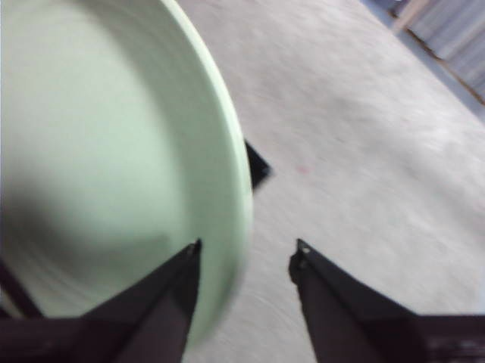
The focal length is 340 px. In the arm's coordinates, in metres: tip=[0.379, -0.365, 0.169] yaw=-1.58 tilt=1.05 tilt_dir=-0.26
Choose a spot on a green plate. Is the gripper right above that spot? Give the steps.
Green plate: pixel (125, 168)
Spot straight below the gripper: (236, 277)
Offset right in the image ≈ -0.049 m
Offset up in the image ≈ 0.052 m
Image right, in the arm's axes = (cos(yaw), sin(yaw)) = (cos(-1.58), sin(-1.58)) = (-0.009, -1.000)
Image up, in the arm's axes = (-sin(yaw), cos(yaw)) = (1.000, -0.009)
Move = offset right × image right + offset up × image up = -0.049 × (-0.009, -1.000) + 0.052 × (1.000, -0.009) = (0.052, 0.049) m
Goal = tip + move = (0.379, -0.365) + (0.052, 0.049) = (0.431, -0.316) m
Distance to move = √(0.052² + 0.049²) = 0.071 m
Lined up (within 0.02 m)? 0.071 ≥ 0.02, so no
